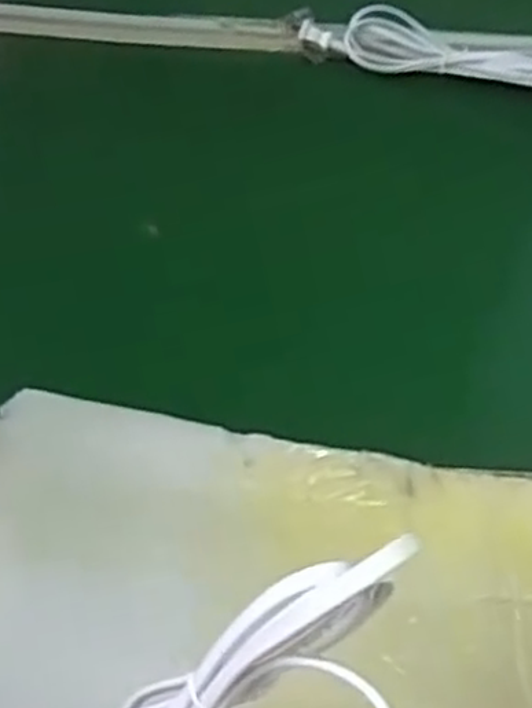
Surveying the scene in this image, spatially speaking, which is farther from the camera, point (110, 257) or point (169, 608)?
point (110, 257)

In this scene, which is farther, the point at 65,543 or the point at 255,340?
the point at 255,340

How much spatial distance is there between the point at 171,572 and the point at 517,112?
0.513 m

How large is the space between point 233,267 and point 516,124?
275mm

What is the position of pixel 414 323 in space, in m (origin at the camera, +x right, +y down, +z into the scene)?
(0.136, -0.028, 0.861)

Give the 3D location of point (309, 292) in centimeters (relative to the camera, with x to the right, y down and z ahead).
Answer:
(4.0, -5.7, 86.7)

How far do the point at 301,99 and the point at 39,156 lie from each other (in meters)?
0.239

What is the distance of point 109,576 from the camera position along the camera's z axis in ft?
1.651

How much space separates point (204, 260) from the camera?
2.811 ft

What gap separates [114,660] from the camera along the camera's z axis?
0.483m

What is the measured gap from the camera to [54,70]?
798 millimetres

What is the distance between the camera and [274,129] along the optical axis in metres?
0.845

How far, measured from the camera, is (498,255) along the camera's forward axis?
0.837m

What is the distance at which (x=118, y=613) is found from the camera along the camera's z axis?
496 mm

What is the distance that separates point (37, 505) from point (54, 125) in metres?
0.416

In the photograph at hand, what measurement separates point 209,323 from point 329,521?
0.357m

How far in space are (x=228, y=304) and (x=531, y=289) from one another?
26.9 centimetres

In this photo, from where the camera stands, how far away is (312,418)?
2.847 ft

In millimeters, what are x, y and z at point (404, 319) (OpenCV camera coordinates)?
(127, -32, 863)

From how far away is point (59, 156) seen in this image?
810 millimetres

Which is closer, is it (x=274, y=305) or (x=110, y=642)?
(x=110, y=642)
